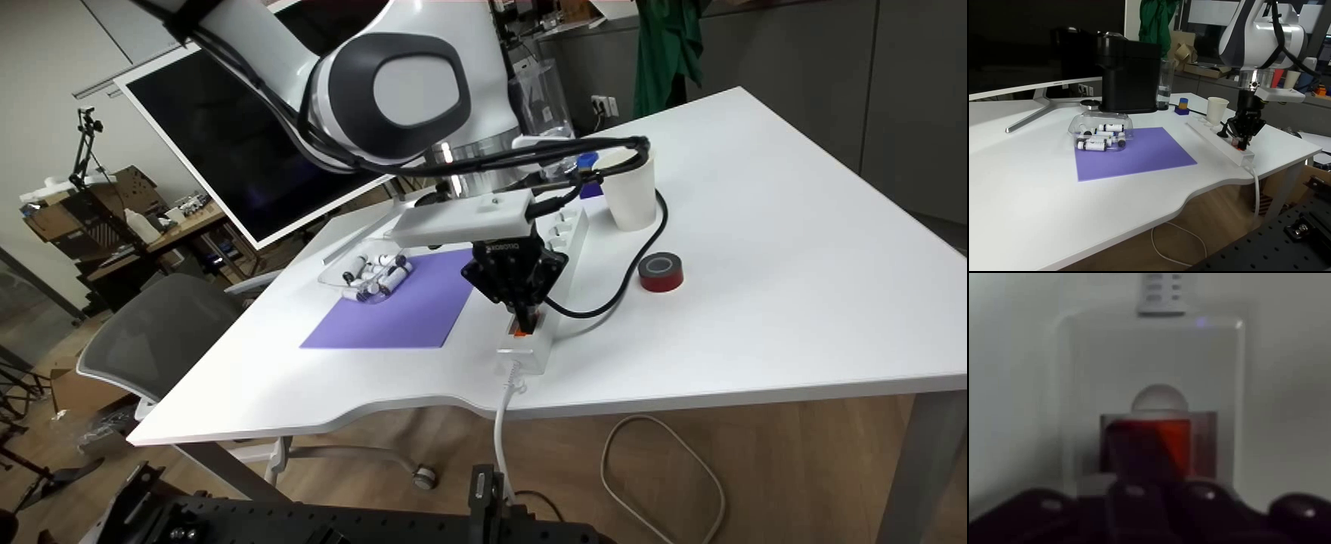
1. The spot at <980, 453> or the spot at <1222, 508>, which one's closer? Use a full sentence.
Of the two, the spot at <1222, 508> and the spot at <980, 453>, the one nearest the camera is the spot at <1222, 508>.
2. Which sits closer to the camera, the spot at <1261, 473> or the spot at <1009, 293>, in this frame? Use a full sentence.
In the comparison between the spot at <1261, 473> and the spot at <1009, 293>, the closer to the camera is the spot at <1009, 293>.
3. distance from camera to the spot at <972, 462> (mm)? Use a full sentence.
The depth of the spot at <972, 462> is 201 mm.
